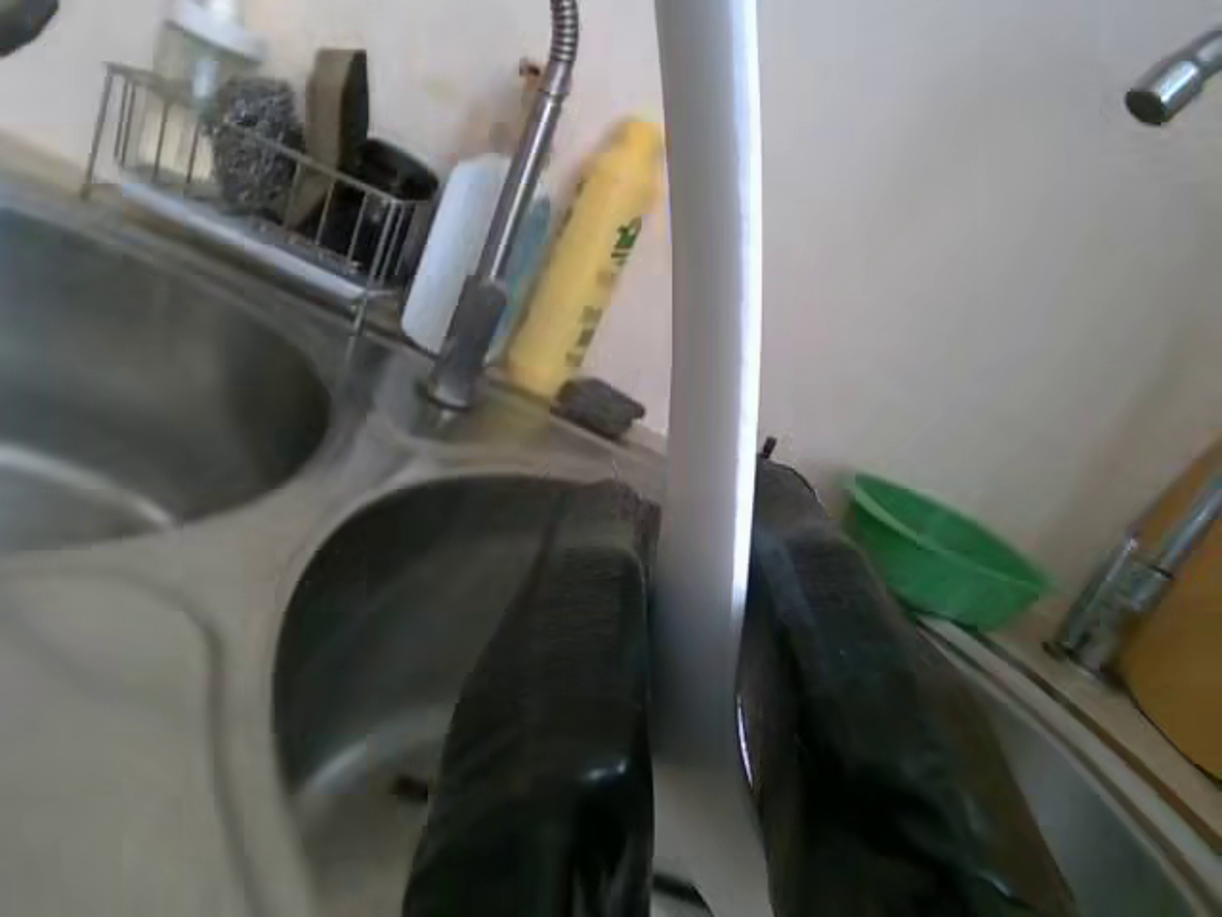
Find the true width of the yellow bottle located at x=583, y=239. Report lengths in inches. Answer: 1.8
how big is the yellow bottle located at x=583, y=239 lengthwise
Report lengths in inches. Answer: 7.4
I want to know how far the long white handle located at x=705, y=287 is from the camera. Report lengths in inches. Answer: 2.8
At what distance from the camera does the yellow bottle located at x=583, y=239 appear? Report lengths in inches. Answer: 19.4
